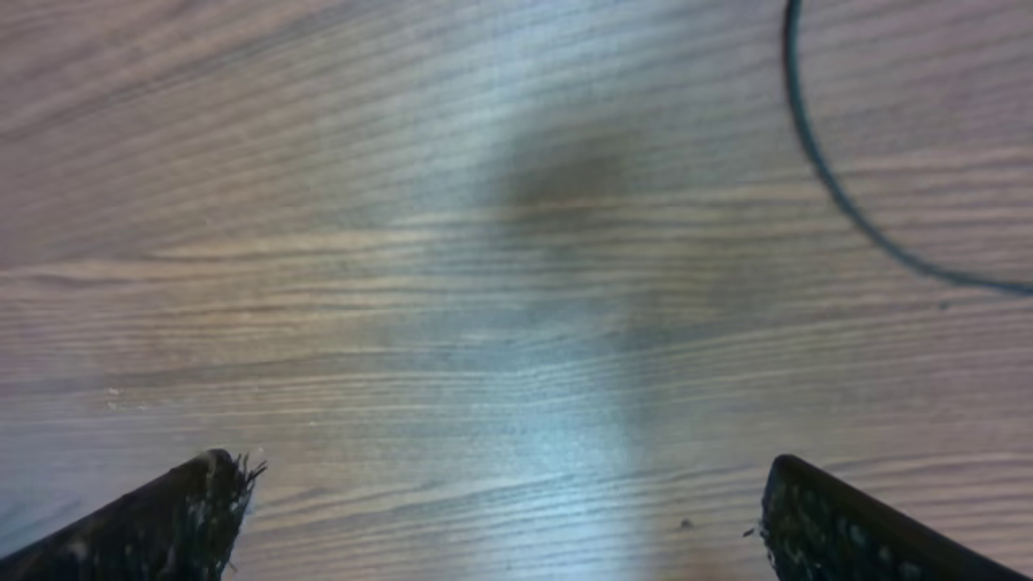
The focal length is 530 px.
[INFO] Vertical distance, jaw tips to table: 18.2cm
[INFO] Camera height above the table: 25.9cm
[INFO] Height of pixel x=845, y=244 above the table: 0.0cm
